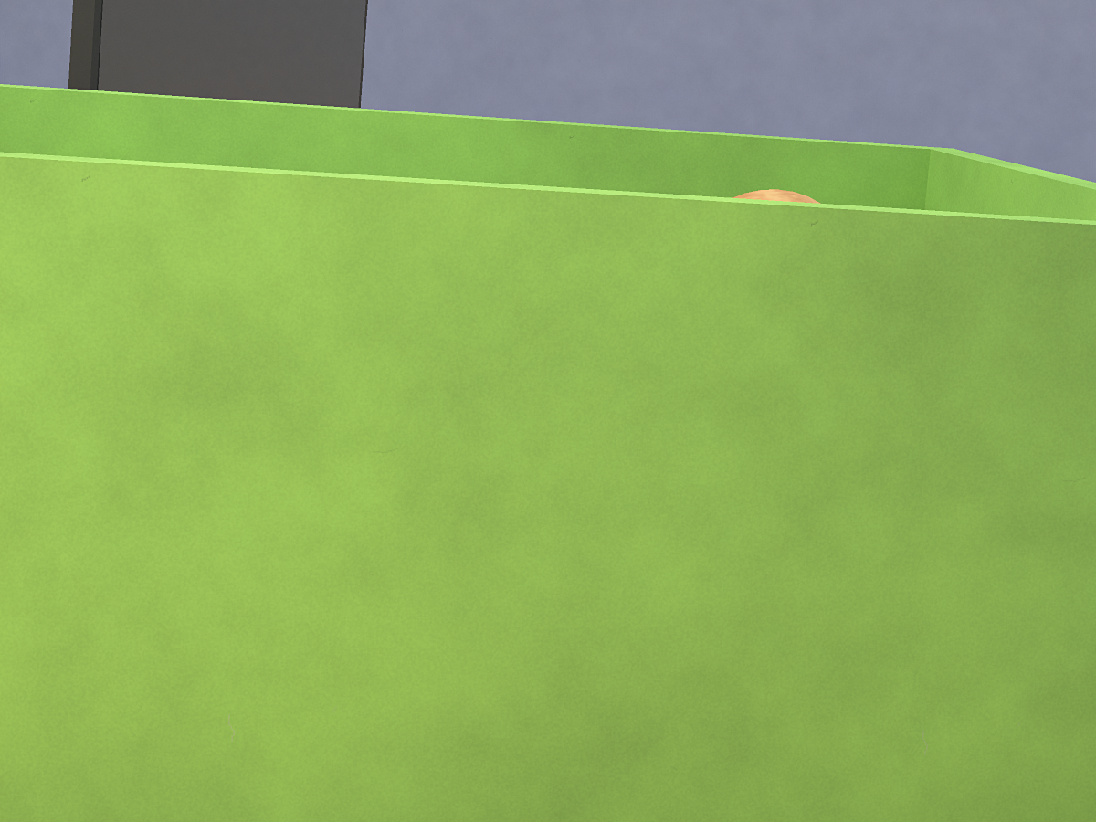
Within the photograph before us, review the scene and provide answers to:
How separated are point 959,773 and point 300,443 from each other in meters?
0.202

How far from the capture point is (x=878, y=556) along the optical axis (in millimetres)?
792

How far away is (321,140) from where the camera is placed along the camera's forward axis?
1.031 metres

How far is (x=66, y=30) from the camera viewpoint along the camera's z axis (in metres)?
4.967

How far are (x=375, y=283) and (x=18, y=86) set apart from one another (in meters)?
0.306

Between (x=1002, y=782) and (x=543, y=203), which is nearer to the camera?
(x=543, y=203)

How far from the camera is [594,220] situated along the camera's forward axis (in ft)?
2.496

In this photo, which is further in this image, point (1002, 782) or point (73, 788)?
point (1002, 782)

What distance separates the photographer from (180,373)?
0.745 m

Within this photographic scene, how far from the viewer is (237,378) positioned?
0.748 meters

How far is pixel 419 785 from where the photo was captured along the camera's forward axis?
2.546ft

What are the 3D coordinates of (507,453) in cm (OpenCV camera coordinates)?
(-1.0, 1.1, 76.6)

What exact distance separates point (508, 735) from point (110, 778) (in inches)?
4.05

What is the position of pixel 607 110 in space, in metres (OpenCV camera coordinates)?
(0.094, -0.471, 4.685)

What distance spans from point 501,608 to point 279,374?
0.085 metres

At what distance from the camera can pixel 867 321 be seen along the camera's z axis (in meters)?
0.781

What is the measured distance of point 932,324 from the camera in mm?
785

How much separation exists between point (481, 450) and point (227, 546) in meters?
0.069

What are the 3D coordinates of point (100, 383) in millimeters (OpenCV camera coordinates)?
(-111, -7, 741)
